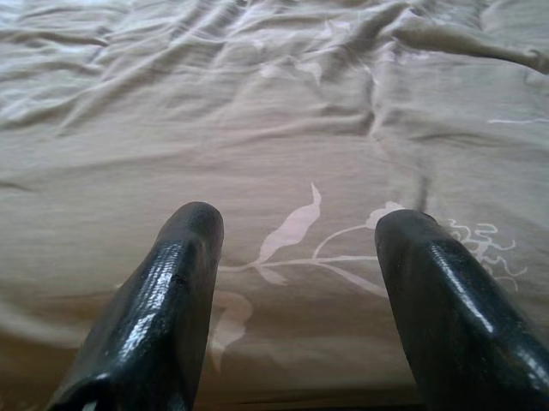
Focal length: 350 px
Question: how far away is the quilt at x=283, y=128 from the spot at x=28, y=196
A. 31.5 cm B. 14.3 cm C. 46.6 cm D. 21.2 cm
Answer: D.

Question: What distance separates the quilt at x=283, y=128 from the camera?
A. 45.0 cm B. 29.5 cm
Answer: B.

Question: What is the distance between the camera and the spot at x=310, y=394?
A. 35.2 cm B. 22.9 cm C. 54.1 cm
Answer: B.

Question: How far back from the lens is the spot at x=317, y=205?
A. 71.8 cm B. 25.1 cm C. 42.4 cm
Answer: B.

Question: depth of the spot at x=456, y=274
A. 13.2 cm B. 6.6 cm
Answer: B.

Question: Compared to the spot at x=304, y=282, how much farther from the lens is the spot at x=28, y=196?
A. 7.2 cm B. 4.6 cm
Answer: B.

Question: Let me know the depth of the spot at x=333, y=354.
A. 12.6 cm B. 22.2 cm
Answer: B.

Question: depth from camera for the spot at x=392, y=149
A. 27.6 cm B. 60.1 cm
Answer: A.

